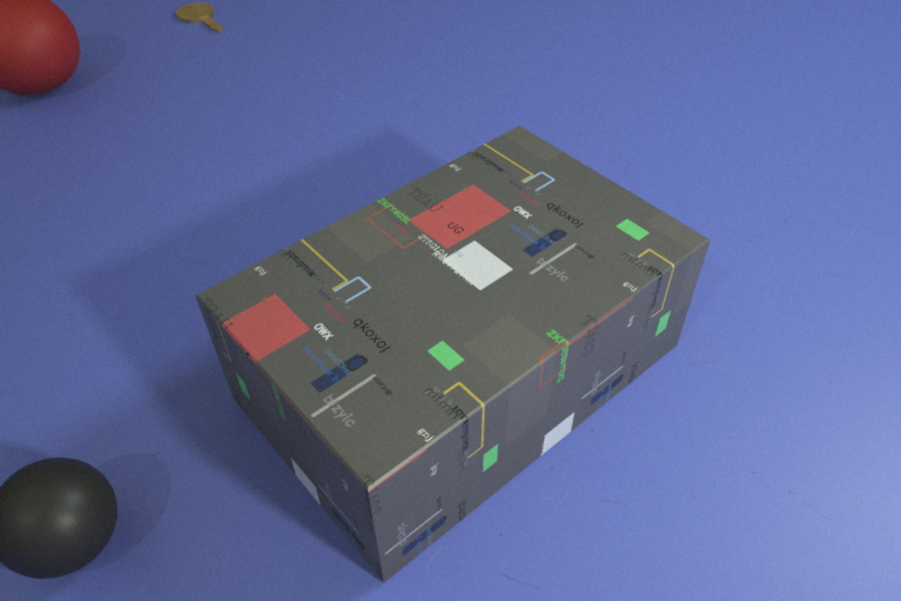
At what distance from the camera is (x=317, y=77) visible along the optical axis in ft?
1.62

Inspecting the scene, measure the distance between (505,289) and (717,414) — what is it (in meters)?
0.11

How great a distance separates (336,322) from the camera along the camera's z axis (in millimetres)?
259

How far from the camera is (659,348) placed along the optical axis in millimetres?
319

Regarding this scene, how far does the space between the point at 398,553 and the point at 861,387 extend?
20.6 cm

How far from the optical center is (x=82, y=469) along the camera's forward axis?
0.26 metres

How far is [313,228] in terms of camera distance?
390 mm

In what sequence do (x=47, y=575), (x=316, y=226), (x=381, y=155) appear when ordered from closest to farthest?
(x=47, y=575) < (x=316, y=226) < (x=381, y=155)

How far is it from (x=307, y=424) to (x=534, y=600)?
0.10 m

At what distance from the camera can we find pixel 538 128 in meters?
0.45

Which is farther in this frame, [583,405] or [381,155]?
[381,155]

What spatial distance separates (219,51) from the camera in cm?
52.0

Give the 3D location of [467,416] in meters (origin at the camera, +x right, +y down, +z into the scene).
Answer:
(0.005, 0.036, 0.232)

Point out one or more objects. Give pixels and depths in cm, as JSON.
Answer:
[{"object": "key", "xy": [198, 15], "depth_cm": 55.0}]

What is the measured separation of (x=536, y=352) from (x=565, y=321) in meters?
0.02

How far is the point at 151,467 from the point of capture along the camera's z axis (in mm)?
293

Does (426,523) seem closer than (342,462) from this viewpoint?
No

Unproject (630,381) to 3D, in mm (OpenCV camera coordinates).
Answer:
(76, 34, 317)
